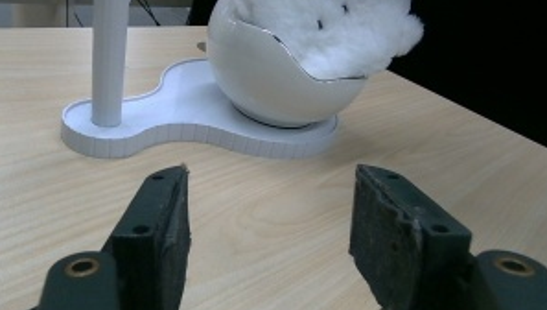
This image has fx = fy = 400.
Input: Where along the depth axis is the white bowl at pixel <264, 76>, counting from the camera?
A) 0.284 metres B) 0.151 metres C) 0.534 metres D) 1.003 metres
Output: A)
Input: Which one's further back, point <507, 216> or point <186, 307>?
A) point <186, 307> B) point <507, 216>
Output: B)
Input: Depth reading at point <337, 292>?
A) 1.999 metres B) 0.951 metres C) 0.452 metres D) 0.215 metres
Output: D)
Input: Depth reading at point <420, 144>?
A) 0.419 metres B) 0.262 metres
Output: A)
